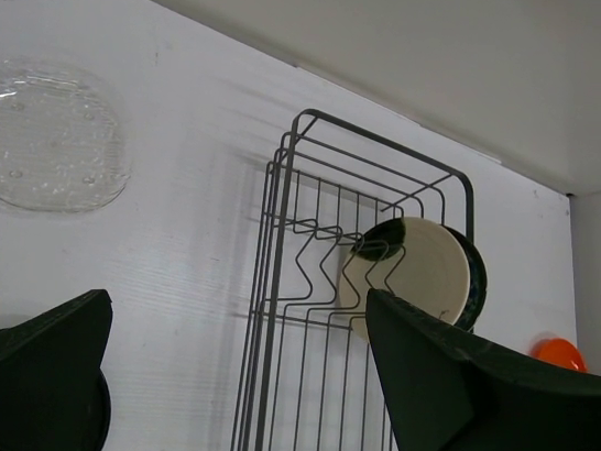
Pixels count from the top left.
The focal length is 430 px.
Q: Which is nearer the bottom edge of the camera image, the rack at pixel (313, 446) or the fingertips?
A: The rack at pixel (313, 446).
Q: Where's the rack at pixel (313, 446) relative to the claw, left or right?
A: Right.
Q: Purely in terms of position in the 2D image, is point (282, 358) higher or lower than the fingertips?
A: Lower.
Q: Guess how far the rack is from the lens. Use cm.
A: Around 48.3 cm.
